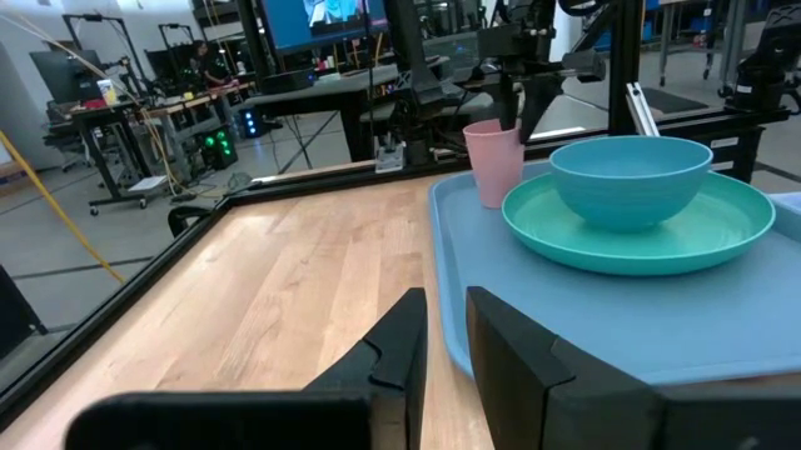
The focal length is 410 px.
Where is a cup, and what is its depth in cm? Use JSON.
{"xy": [496, 150], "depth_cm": 51.5}
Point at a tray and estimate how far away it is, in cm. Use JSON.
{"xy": [693, 326], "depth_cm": 30.2}
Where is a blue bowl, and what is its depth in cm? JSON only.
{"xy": [610, 183], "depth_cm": 36.8}
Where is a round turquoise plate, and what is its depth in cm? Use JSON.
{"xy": [727, 218], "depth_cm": 40.1}
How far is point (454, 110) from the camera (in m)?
0.921
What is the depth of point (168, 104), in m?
3.829
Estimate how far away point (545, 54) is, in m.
0.480
